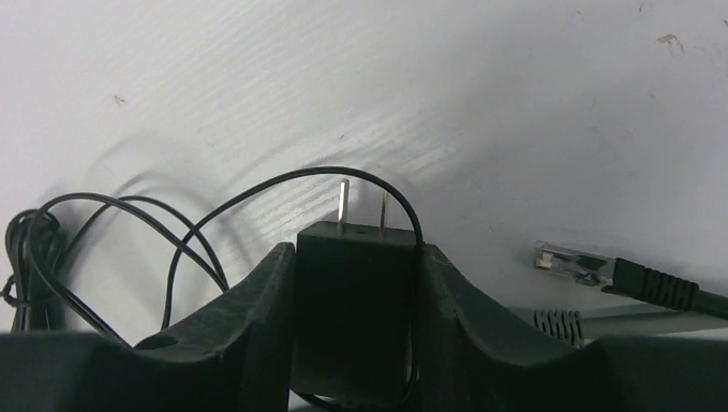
3D dist pixel (418, 100) to pixel (651, 274): 8 centimeters.
pixel (52, 212) ↔ pixel (236, 372) distance: 15 centimeters.
estimated 3D distance, pixel (518, 260) to pixel (337, 37): 9 centimeters.
distance camera to pixel (518, 260): 15 centimeters.
